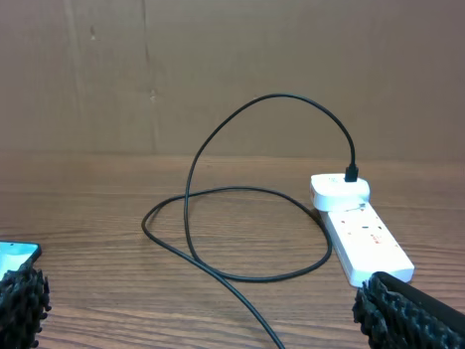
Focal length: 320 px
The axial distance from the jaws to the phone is 219 mm.
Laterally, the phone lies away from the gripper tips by 243 mm to the left.
